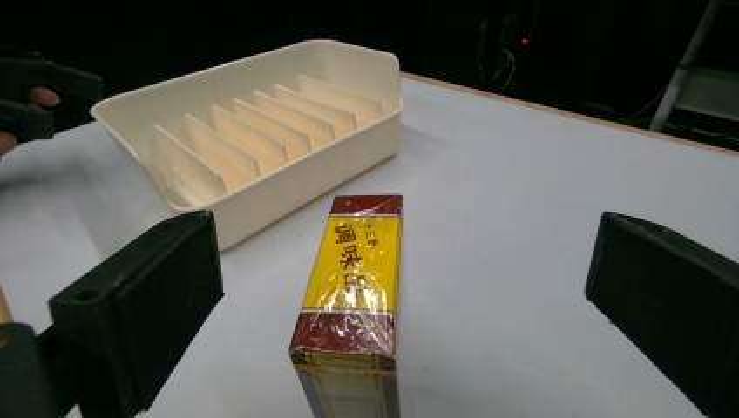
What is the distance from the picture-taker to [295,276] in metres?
0.259

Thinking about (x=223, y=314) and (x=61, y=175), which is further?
(x=61, y=175)

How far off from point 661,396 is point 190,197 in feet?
1.164

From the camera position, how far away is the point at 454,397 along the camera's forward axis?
18.8 centimetres

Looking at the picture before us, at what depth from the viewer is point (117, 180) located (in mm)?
368

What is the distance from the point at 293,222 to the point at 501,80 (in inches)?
71.01

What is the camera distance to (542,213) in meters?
0.293

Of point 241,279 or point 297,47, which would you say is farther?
point 297,47

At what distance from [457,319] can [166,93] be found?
0.984 ft

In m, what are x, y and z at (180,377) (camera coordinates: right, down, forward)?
(-0.103, 0.092, 0.205)

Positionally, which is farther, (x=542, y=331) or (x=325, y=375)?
(x=542, y=331)

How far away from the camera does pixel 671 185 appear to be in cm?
31.1

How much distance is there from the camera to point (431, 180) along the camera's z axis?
337 millimetres

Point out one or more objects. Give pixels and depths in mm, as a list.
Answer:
- box [352,288]: 92 mm
- tray [297,187]: 294 mm

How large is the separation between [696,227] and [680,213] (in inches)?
0.64

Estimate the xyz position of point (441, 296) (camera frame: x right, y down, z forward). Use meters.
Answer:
(0.046, 0.055, 0.237)

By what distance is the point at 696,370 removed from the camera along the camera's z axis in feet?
0.218

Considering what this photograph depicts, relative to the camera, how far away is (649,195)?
0.302 metres
